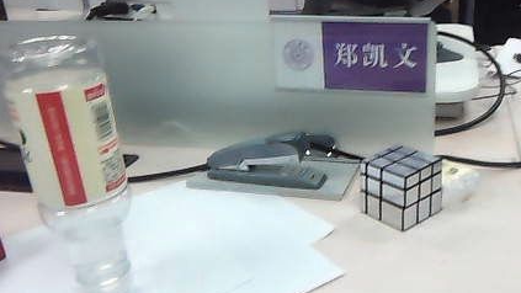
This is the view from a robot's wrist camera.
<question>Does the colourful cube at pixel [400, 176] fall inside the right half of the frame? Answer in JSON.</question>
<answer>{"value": "yes"}</answer>
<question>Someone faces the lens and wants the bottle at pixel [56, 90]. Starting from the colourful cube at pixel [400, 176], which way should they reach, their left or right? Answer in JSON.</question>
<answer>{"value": "right"}</answer>
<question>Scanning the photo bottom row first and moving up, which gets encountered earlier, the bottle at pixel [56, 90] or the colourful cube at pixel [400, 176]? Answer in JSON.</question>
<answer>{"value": "the colourful cube"}</answer>
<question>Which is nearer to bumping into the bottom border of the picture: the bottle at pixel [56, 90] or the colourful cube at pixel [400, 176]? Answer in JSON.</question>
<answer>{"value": "the colourful cube"}</answer>
